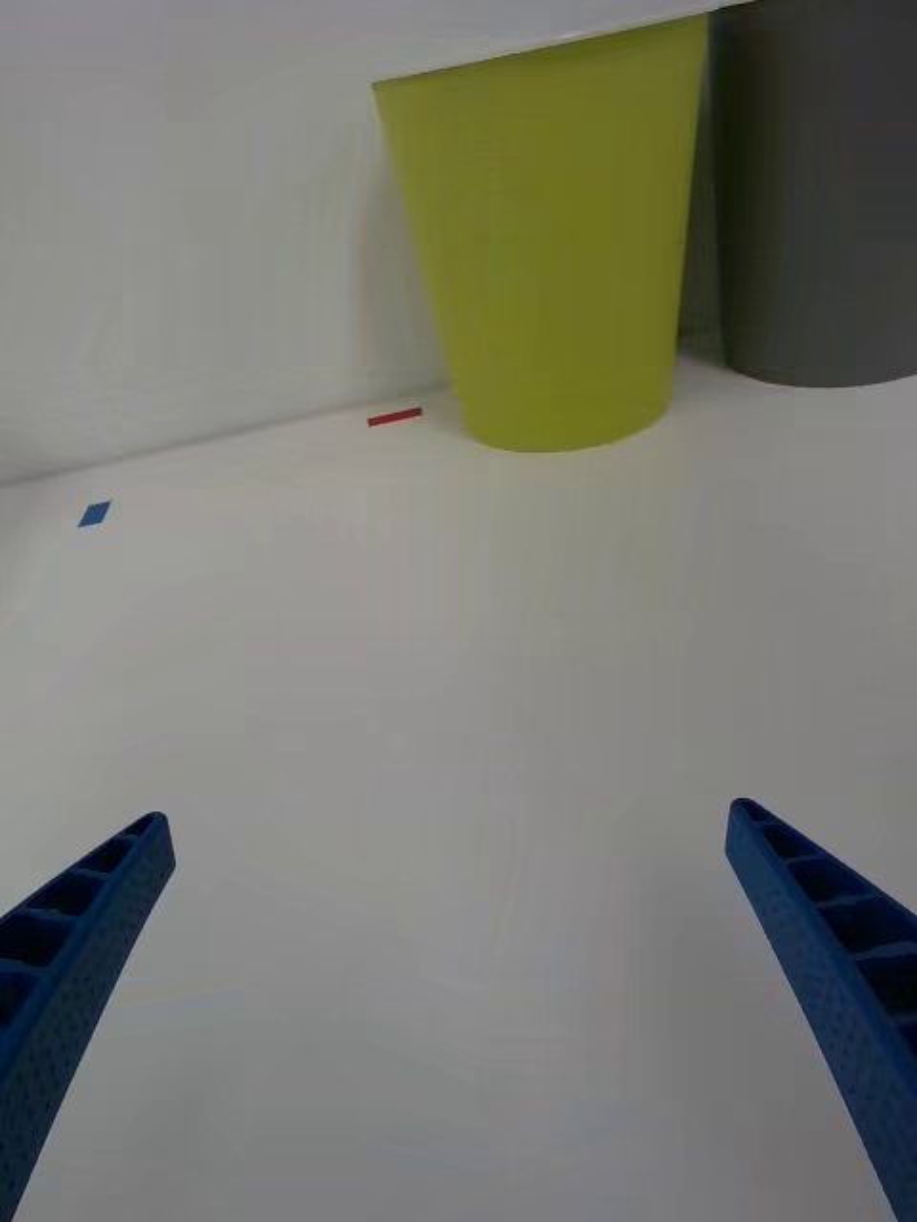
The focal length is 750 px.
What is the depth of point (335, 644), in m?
0.39
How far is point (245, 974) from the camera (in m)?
0.25
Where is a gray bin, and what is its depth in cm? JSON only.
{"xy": [816, 134], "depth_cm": 44.0}
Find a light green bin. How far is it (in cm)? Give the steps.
Location: (549, 231)
Edges: (538, 50), (620, 435)
Span in pixels = √((620 − 538)² + (435 − 50)²) = 394 px
Physical span ≈ 22.9 cm
Depth = focal length × physical span ÷ span in pixels = 750 × 22.9 ÷ 394 = 43.6 cm
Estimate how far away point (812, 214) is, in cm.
46.8
